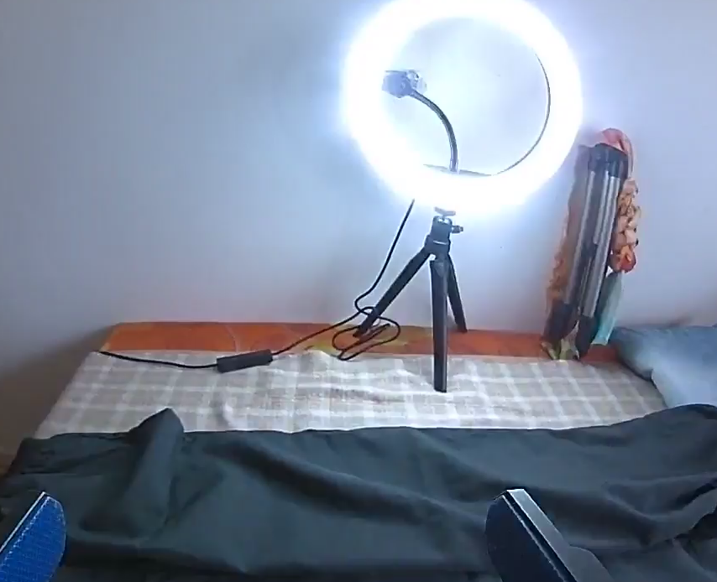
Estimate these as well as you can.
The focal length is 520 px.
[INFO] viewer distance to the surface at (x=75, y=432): 0.457 m.
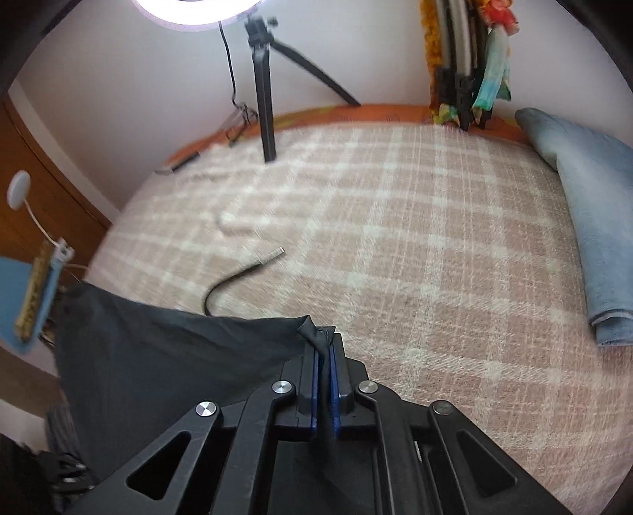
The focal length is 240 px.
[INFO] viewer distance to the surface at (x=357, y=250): 0.163 m.
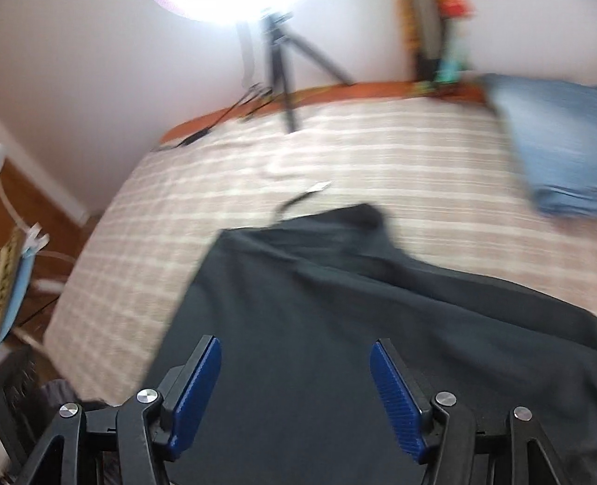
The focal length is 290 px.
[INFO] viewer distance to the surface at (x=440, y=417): 0.063 m.
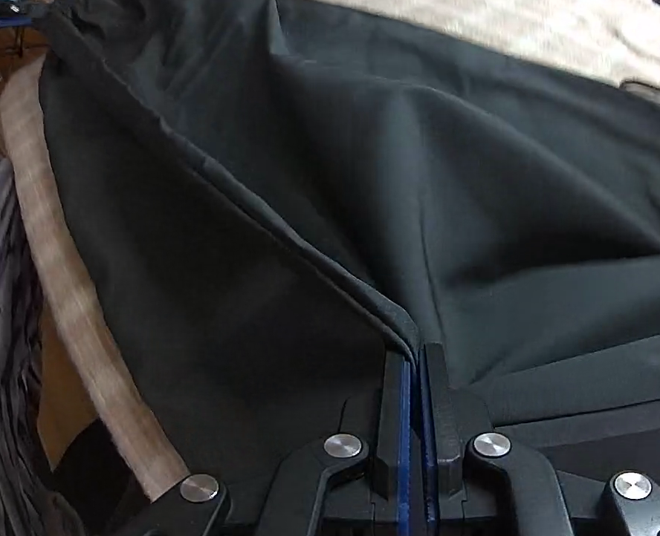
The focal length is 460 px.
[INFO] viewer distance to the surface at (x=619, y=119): 0.179 m.
